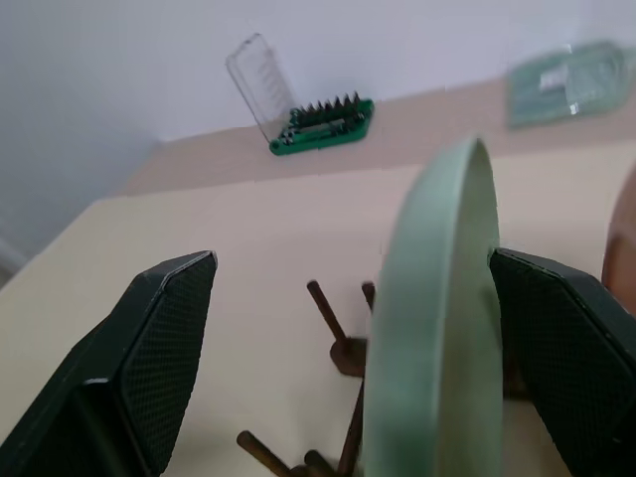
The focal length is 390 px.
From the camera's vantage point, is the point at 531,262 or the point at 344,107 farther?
the point at 344,107

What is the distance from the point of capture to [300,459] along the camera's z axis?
0.27 meters

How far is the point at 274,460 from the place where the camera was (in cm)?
23.0

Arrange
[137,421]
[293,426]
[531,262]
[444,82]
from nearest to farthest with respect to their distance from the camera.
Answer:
[137,421] → [531,262] → [293,426] → [444,82]

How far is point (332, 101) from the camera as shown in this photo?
67.1 cm

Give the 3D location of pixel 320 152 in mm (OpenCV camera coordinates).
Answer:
(13, -128, 585)

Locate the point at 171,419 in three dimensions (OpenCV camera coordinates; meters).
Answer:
(-0.025, 0.033, 0.071)

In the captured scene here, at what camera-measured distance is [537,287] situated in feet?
0.26

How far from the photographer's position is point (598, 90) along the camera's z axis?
417 mm

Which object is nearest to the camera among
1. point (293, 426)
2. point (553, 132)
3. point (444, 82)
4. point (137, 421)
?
point (137, 421)

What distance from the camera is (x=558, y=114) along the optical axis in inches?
17.06

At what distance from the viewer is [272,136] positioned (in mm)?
636

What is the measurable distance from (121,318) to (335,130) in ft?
1.79

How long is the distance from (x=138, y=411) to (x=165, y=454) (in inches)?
0.53

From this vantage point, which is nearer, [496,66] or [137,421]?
[137,421]

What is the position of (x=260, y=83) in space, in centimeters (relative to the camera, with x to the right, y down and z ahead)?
(-8.0, -24.5, 62.3)

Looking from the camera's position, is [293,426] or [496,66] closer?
[293,426]

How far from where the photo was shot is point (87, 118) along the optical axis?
88.1 centimetres

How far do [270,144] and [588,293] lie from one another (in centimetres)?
58.1

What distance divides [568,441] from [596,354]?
19 mm

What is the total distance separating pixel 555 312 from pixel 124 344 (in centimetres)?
7.6

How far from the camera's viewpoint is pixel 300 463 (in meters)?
0.27

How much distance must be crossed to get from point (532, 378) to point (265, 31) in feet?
2.15
